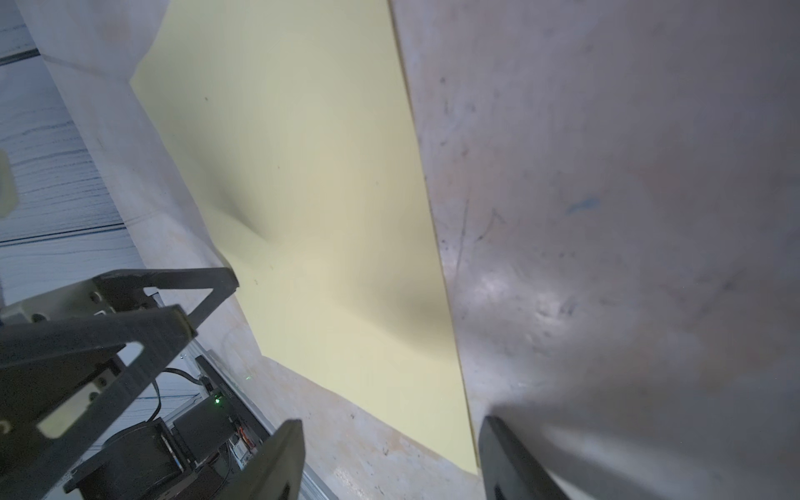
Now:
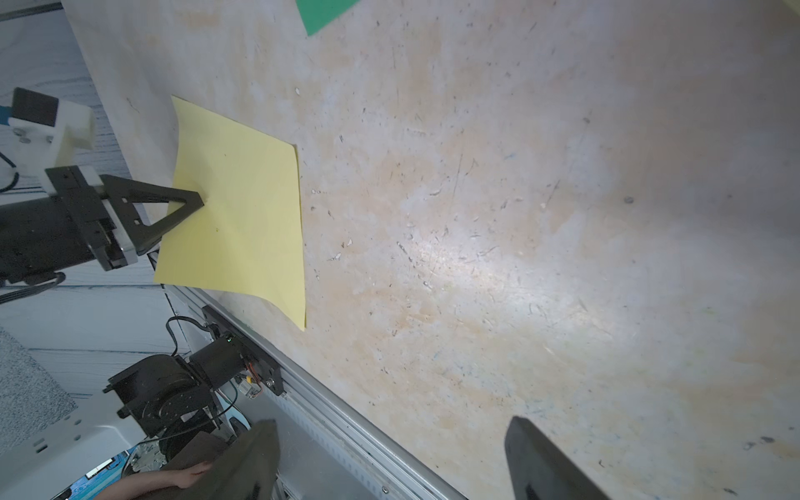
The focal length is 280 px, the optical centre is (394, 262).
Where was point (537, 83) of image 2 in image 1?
[641, 29]
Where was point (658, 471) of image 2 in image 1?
out of view
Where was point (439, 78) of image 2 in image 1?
[387, 62]
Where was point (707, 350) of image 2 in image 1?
out of view
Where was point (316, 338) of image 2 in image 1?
hidden
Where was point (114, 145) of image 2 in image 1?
[96, 190]
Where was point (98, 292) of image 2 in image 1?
hidden
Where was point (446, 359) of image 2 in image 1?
out of view
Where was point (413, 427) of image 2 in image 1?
out of view
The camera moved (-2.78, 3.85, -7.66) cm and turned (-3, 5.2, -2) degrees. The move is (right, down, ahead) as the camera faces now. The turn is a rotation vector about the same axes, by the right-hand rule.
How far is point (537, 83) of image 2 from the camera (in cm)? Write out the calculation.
In image 1: (641, 29)
Lens distortion: small, but non-square pixels can throw off triangulation
Depth by eye ≈ 11.7 cm
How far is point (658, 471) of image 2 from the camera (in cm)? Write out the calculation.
In image 1: out of view, so can't triangulate
Depth by eye ≈ 15.3 cm
